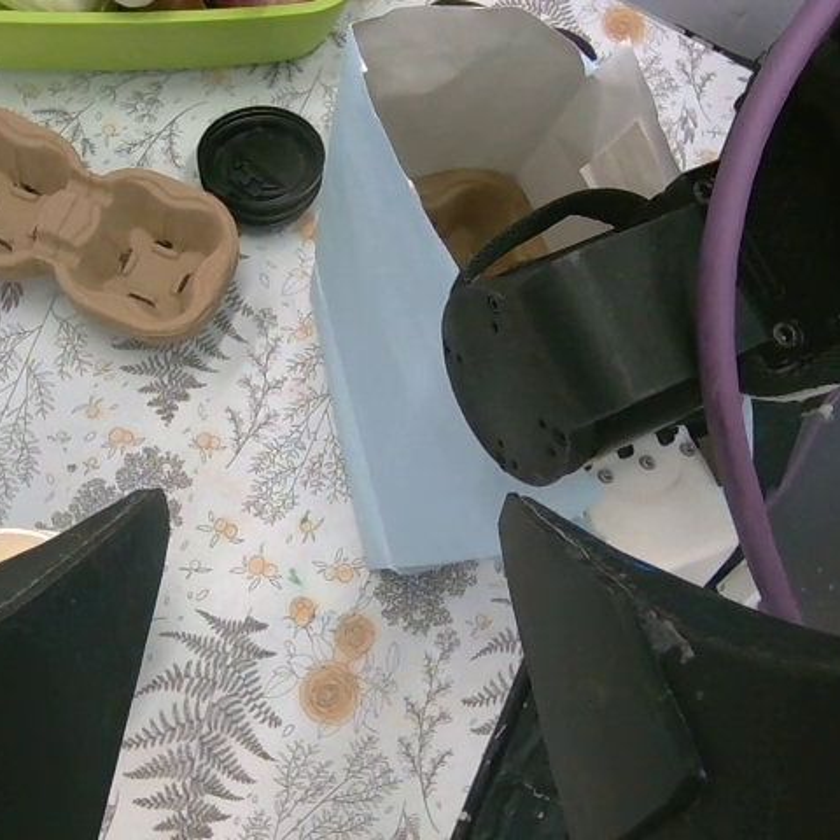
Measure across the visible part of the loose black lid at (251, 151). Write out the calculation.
Actual size: about 9.7 cm
Endpoints: (219, 118), (308, 208)
Size in the image = sqrt((308 - 219)^2 + (208 - 118)^2) = 127 px
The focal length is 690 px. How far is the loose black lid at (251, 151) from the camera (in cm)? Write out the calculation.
Distance from the camera = focal length * actual size / size in the image = 690 * 9.7 / 127 = 52.7 cm
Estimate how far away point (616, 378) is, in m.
0.146
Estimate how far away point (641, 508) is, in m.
0.272
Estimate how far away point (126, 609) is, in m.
0.123
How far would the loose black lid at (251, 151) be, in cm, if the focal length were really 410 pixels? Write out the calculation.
Distance from the camera = focal length * actual size / size in the image = 410 * 9.7 / 127 = 31.3 cm
